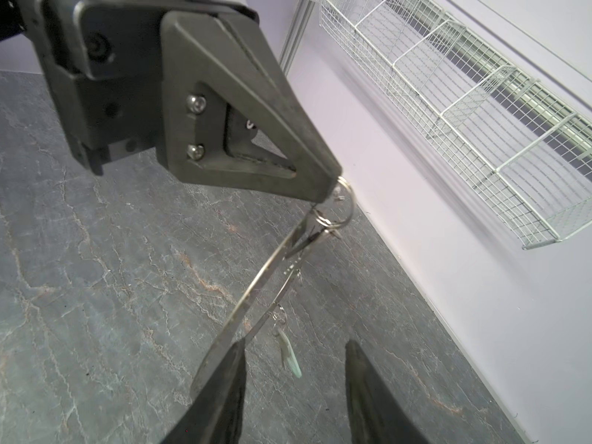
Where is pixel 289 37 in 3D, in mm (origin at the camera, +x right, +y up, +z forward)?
(-20, 530, 743)

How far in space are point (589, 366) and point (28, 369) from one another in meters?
0.815

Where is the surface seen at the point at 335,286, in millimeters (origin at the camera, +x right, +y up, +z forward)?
(79, -119, 504)

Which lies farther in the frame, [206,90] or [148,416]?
[148,416]

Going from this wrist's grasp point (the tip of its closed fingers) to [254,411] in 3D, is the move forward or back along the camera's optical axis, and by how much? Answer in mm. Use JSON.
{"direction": "forward", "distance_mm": 242}

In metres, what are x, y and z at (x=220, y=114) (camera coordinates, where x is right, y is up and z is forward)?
(-0.034, 0.045, 0.110)

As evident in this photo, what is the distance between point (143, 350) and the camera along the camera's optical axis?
321 mm

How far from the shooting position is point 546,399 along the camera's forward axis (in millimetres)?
495

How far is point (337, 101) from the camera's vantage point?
70.3 centimetres

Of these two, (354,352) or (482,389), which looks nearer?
(354,352)

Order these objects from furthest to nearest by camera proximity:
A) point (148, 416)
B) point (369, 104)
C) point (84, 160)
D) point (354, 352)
point (369, 104) → point (148, 416) → point (84, 160) → point (354, 352)

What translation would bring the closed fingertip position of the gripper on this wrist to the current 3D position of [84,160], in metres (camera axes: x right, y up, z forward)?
(-0.090, 0.072, 0.011)

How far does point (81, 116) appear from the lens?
9.1 centimetres

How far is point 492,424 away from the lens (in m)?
0.489

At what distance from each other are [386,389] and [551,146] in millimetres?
533

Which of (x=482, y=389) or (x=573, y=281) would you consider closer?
(x=573, y=281)

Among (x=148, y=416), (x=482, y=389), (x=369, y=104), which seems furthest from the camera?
(x=369, y=104)

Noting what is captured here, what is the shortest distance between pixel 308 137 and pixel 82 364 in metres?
0.368

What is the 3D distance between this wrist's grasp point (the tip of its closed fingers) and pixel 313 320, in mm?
368

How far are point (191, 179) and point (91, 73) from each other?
5.3 cm

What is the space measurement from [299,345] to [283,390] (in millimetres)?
65

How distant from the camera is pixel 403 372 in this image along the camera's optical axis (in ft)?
1.529

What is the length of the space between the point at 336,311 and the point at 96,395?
1.164 ft

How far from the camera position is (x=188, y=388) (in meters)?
0.321

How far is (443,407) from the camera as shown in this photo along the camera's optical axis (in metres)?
0.464

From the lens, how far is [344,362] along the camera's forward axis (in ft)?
1.405

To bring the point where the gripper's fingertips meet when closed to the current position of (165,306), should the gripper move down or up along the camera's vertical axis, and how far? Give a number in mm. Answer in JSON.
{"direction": "down", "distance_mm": 65}
